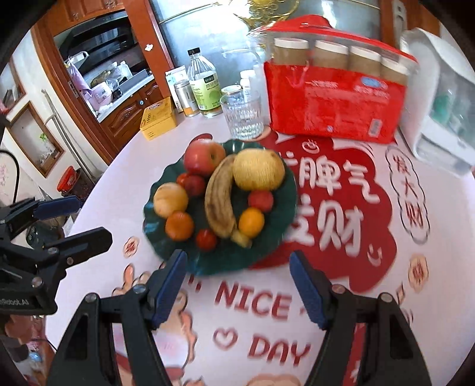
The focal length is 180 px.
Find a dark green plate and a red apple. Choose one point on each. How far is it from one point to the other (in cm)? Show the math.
Dark green plate: at (228, 256), depth ≈ 21.8 cm
Red apple: at (203, 154), depth ≈ 27.2 cm
Difference in the image plane ≈ 14.8 cm
Depth difference = 27.2 − 21.8 = 5.4 cm
Distance = √(difference in the image plane² + depth difference²) = √(14.8² + 5.4²) = 15.8 cm
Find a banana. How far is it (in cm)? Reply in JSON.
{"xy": [218, 208], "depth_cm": 22.6}
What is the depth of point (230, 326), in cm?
18.2
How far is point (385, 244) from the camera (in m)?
0.19
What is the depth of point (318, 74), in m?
0.21
